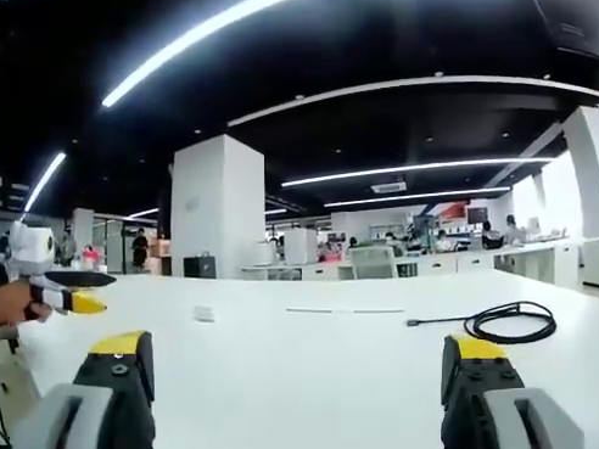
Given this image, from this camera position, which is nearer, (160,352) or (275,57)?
(160,352)

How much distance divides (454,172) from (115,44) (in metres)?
6.42

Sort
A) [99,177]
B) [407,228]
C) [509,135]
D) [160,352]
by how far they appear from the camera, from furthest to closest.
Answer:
[407,228] → [99,177] → [509,135] → [160,352]

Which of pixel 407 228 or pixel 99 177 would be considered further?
pixel 407 228

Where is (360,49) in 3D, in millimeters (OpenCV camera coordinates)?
(624, -1773, 2107)

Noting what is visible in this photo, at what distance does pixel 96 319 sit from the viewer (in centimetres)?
42.5

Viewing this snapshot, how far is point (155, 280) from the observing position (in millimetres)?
1305

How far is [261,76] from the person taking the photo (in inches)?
98.09

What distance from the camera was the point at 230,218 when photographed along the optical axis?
338.1 centimetres

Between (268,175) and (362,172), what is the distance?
197.0 cm

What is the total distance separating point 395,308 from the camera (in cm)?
56.2

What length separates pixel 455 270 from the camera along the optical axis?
2135mm

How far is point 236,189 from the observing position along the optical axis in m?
3.56

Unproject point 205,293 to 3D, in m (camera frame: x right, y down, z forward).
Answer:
(-0.363, 0.267, 0.919)

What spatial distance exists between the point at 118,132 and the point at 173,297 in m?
3.54

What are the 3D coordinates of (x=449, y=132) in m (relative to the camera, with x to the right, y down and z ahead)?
(2.492, -1.540, 3.543)

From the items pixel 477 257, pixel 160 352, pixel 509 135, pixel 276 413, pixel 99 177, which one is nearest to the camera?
pixel 276 413

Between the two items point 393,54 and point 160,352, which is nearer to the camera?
point 160,352

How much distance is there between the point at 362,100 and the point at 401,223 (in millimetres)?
3324

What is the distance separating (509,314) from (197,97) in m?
3.35

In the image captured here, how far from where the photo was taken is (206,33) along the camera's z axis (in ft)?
4.93

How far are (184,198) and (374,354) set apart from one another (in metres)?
3.72

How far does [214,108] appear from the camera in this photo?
2.97 metres
